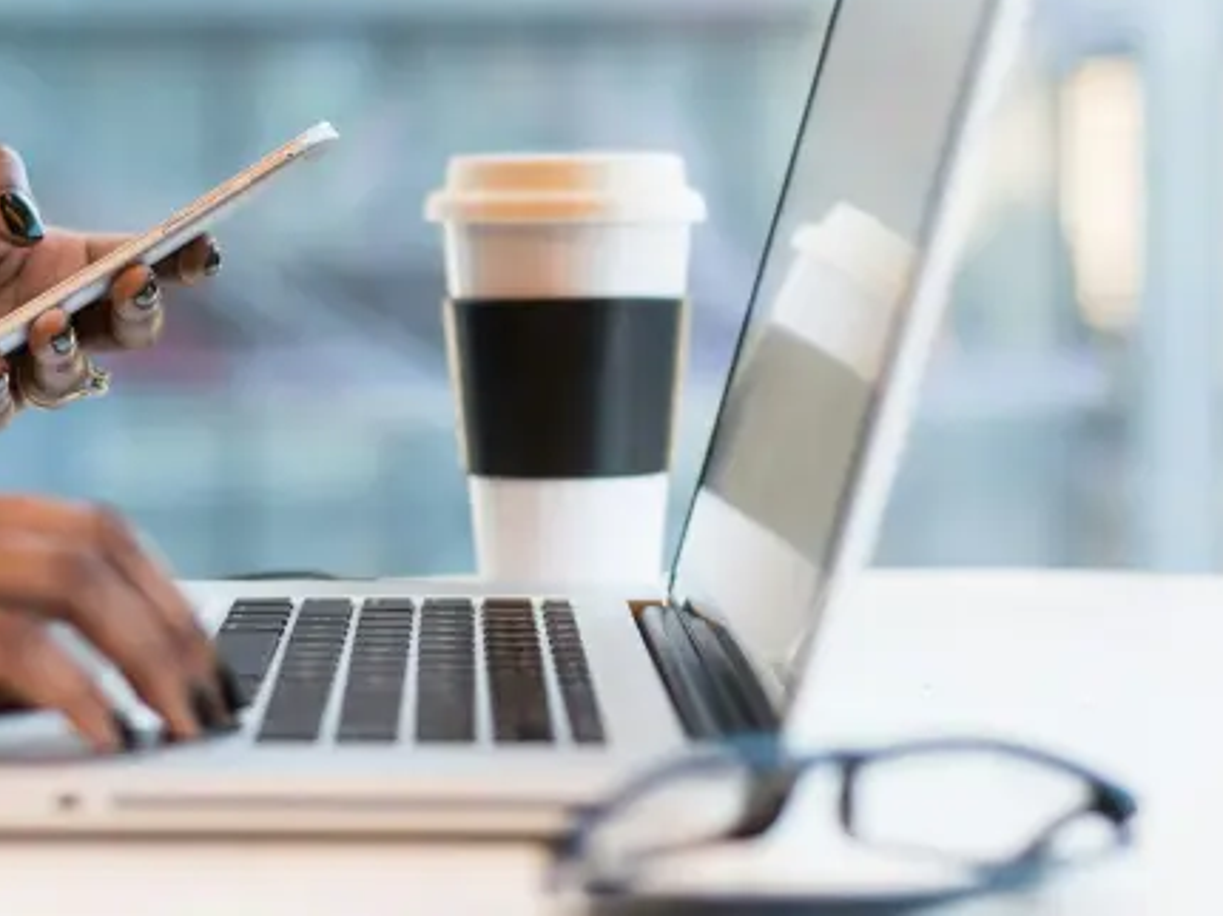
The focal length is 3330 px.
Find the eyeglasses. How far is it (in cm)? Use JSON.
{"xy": [883, 809], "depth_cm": 73.4}
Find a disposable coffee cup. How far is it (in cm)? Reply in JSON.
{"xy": [567, 354], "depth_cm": 107.5}
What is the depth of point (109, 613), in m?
0.723
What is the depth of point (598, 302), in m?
1.072
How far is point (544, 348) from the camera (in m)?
1.075
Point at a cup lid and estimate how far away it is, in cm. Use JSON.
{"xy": [564, 189], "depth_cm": 107.3}
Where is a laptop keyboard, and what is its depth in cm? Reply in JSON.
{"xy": [413, 669], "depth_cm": 80.5}
